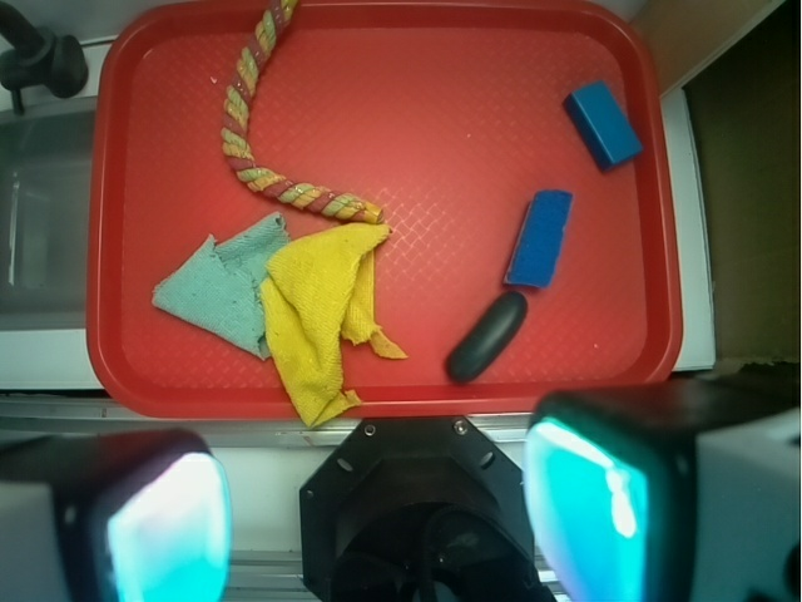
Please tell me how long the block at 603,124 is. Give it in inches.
2.5 inches.

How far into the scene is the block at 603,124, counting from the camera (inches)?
11.2 inches.

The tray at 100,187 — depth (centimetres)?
27.9 centimetres.

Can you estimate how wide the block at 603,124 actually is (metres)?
0.035 metres.

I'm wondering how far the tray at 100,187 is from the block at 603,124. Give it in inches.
14.1 inches.

